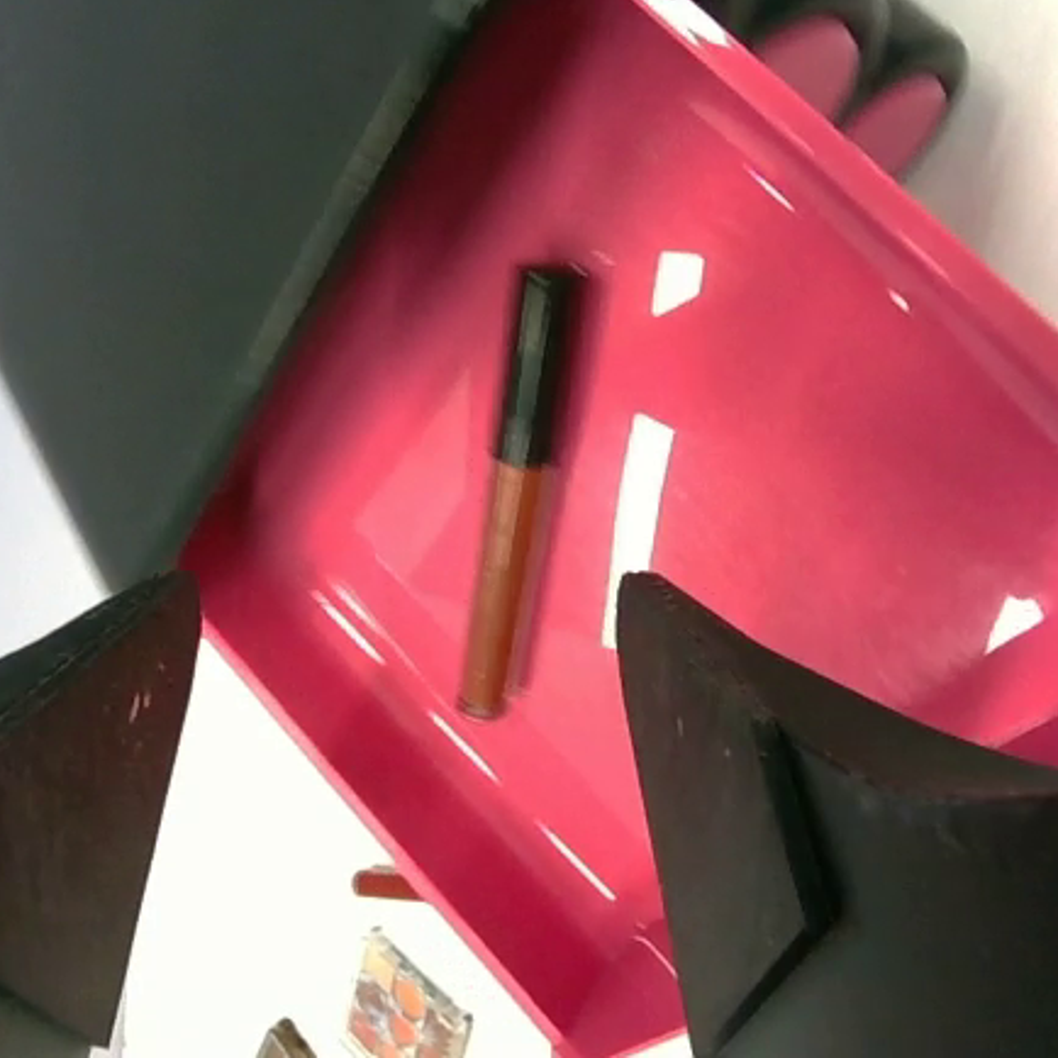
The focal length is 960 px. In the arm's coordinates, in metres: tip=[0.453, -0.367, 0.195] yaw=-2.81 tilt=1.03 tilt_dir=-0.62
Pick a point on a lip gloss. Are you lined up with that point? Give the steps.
Lip gloss: at (549, 288)
Spot straight below the gripper: (604, 546)
Gap right in the picture: about 0.001 m
Gap up in the picture: about 0.049 m
Picture right, in the arm's axes = (cos(yaw), sin(yaw)) = (cos(-2.81), sin(-2.81)) = (-0.946, -0.326)
Picture up, in the arm's axes = (-sin(yaw), cos(yaw)) = (0.326, -0.946)
Move = gap right * picture right + gap up * picture up = 0.001 * (-0.946, -0.326) + 0.049 * (0.326, -0.946) = (0.015, -0.047) m
New position = tip + move = (0.453, -0.367) + (0.015, -0.047) = (0.468, -0.414) m
Length of the move = sqrt(0.015^2 + (-0.047)^2) = 0.049 m
Lined up (within 0.02 m)? 0.049 >= 0.02, so no
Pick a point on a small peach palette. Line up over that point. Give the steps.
Small peach palette: at (398, 1020)
Spot straight below the gripper: (604, 546)
Gap right in the picture: about -0.201 m
Gap up in the picture: about -0.267 m
Picture right, in the arm's axes = (cos(yaw), sin(yaw)) = (cos(-2.81), sin(-2.81)) = (-0.946, -0.326)
Picture up, in the arm's axes = (-sin(yaw), cos(yaw)) = (0.326, -0.946)
Move = gap right * picture right + gap up * picture up = -0.201 * (-0.946, -0.326) + (-0.267) * (0.326, -0.946) = (0.103, 0.318) m
New position = tip + move = (0.453, -0.367) + (0.103, 0.318) = (0.556, -0.049) m
Length of the move = sqrt(0.103^2 + 0.318^2) = 0.334 m
Lined up to begin with (within 0.02 m)? 0.334 >= 0.02, so no
